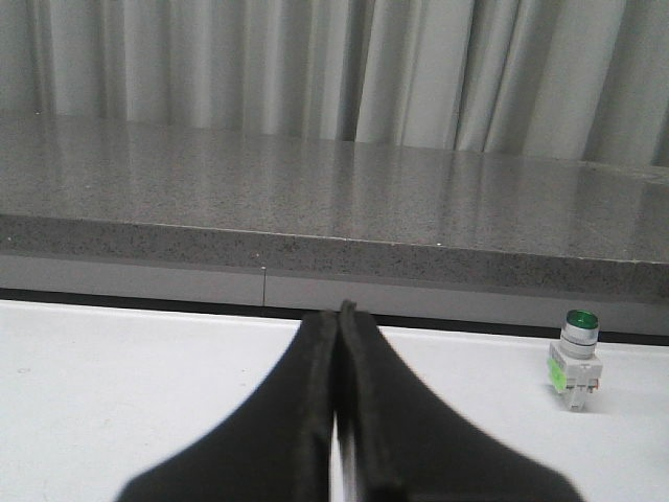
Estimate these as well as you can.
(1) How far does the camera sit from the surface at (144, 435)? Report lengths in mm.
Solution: 373 mm.
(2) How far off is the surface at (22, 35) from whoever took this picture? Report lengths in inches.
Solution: 42.9 in.
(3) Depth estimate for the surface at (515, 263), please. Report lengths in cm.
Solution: 51.9 cm.
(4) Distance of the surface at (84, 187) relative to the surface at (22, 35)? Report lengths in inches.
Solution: 27.5 in.
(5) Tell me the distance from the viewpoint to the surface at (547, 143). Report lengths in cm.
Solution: 115.8 cm.
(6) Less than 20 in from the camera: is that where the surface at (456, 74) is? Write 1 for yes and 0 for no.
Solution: 0
